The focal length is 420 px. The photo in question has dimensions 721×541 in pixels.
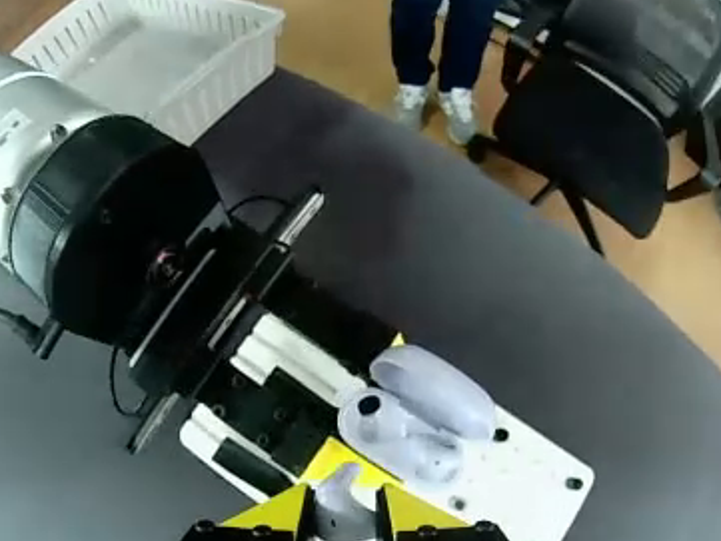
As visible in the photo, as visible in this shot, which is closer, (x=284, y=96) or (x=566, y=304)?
(x=566, y=304)

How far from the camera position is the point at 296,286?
0.549 ft

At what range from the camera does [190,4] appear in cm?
41.8

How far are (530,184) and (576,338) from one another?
112.2 cm

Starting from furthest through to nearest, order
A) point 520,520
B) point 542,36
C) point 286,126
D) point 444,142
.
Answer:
point 542,36 > point 444,142 > point 286,126 > point 520,520

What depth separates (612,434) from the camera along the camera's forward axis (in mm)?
300

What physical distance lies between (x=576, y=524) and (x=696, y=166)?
6.438 ft

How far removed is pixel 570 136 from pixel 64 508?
1.080 metres

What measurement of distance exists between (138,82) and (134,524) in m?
0.474

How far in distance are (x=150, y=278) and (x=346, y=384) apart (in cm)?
20.3

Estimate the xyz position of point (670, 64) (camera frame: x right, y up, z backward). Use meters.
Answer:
(0.859, 0.632, -0.858)

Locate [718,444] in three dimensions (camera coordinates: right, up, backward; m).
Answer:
(0.380, -0.162, -0.298)

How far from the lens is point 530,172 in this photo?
4.420ft

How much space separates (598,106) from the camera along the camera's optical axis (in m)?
0.924

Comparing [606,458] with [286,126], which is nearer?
[606,458]

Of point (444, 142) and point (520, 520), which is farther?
point (444, 142)

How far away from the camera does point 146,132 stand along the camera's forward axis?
110 mm

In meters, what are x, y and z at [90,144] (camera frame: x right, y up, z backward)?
(-0.076, 0.039, -0.100)

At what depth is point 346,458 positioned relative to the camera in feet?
0.471

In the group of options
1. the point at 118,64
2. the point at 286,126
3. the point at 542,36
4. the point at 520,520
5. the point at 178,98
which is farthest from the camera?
the point at 542,36

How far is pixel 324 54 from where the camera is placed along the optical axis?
153.8 cm

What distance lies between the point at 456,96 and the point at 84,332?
54.08 inches

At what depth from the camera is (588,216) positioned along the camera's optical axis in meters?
1.158
